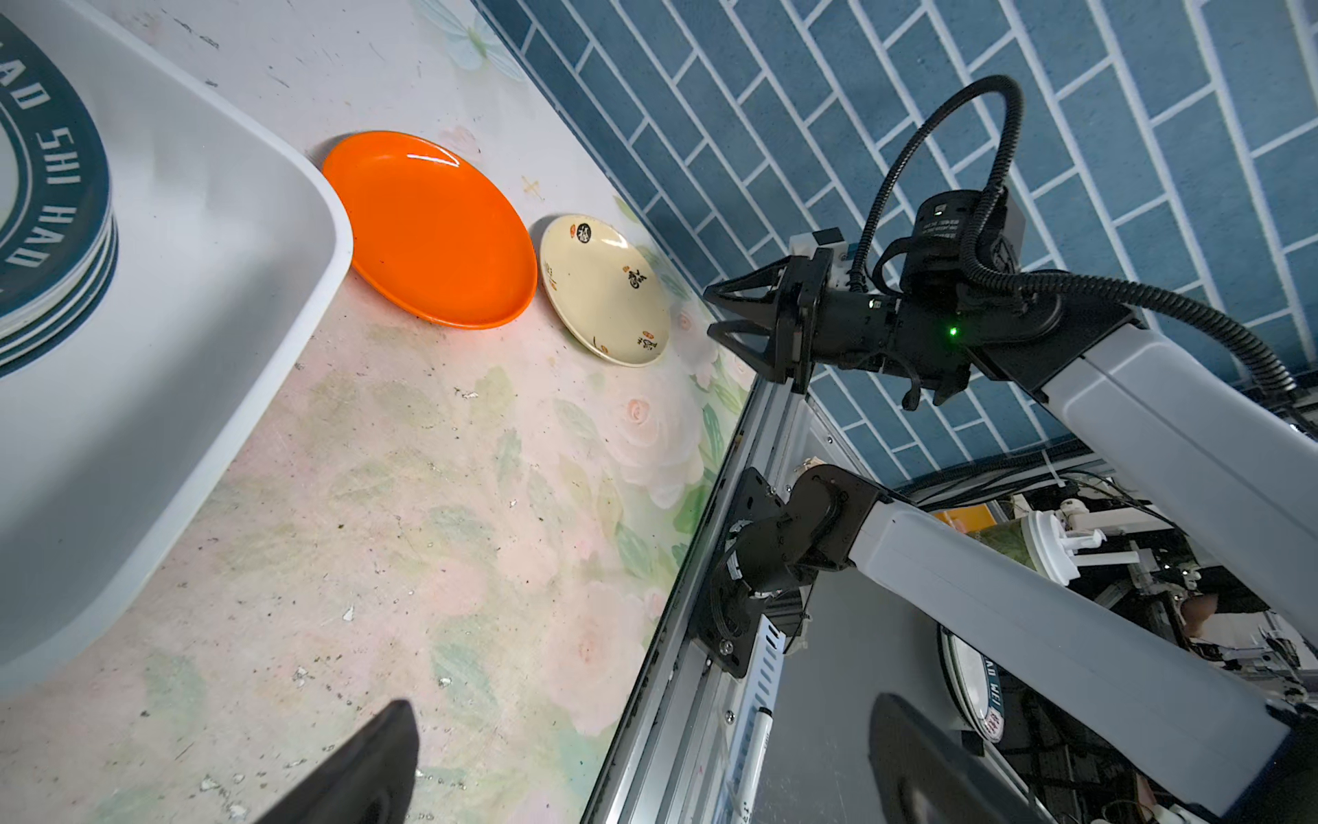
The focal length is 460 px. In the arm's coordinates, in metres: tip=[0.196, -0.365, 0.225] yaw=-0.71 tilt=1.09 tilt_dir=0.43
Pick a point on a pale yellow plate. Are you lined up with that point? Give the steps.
Pale yellow plate: at (606, 293)
Where the gripper would land, going straight down: (376, 713)
Error right in the image ≈ 0.126 m
Error up in the image ≈ 0.342 m
Image right, in the arm's axes = (cos(yaw), sin(yaw)) = (cos(-0.71), sin(-0.71)) = (0.758, -0.652)
Image up, in the arm's axes = (-sin(yaw), cos(yaw)) = (0.652, 0.758)
Move = error right × image right + error up × image up = 0.126 × (0.758, -0.652) + 0.342 × (0.652, 0.758) = (0.318, 0.177) m
Goal = tip + move = (0.196, -0.365) + (0.318, 0.177) = (0.514, -0.188) m
Distance to move = √(0.318² + 0.177²) = 0.364 m
Lined up (within 0.02 m)? 0.364 ≥ 0.02, so no
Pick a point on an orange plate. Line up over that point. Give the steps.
Orange plate: at (441, 242)
Where the gripper would land, going straight down: (376, 713)
Error right in the image ≈ -0.027 m (measured in the arm's xy plane; from this camera angle, the point appears right of the landing spot)
Error up in the image ≈ 0.296 m
Image right, in the arm's axes = (cos(yaw), sin(yaw)) = (cos(-0.71), sin(-0.71)) = (0.758, -0.652)
Image up, in the arm's axes = (-sin(yaw), cos(yaw)) = (0.652, 0.758)
Move = error right × image right + error up × image up = -0.027 × (0.758, -0.652) + 0.296 × (0.652, 0.758) = (0.173, 0.242) m
Goal = tip + move = (0.196, -0.365) + (0.173, 0.242) = (0.369, -0.123) m
Distance to move = √(0.173² + 0.242²) = 0.297 m
Lined up before the move (within 0.02 m)? 0.297 ≥ 0.02, so no
